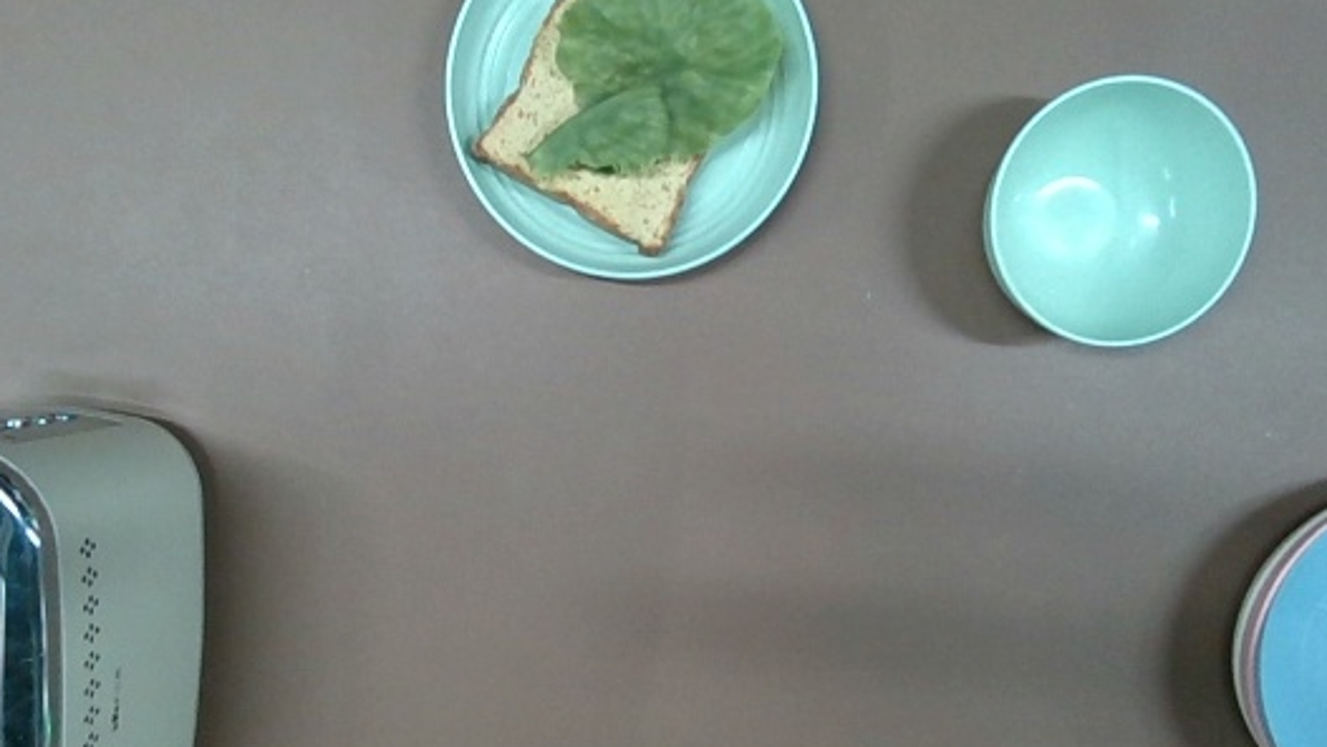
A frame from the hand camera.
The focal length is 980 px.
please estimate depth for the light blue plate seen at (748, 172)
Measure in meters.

0.537 m

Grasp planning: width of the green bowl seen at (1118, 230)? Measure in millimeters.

132 mm

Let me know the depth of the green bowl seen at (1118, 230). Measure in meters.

0.532 m

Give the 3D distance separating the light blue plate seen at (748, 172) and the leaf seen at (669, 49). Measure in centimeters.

7.7 cm

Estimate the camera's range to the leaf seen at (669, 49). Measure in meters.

0.511 m

